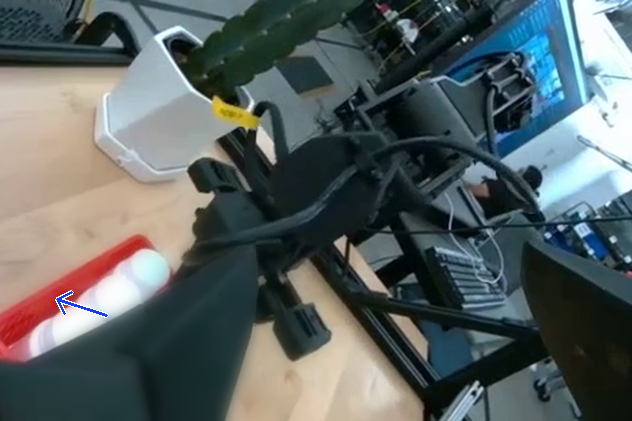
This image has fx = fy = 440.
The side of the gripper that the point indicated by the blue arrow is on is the left.
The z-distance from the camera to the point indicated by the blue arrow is 307 mm.
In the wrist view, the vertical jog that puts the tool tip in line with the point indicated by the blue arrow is 128 mm down.
